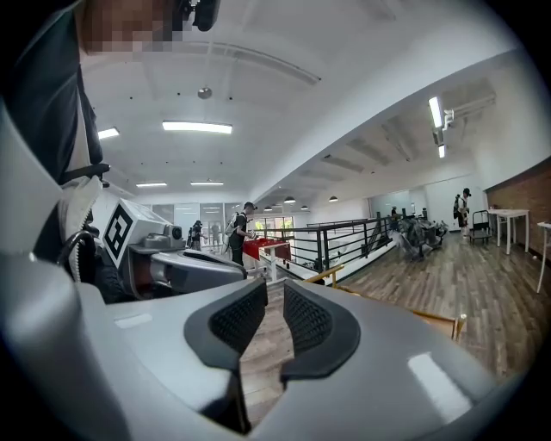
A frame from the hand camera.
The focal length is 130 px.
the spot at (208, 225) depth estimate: 5.37 m
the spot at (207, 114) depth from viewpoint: 2.29 m
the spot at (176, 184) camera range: 4.78 m
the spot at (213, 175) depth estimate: 5.31 m
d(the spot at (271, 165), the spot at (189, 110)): 2.45 m
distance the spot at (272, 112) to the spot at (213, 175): 3.91 m
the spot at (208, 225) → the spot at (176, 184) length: 2.34 m
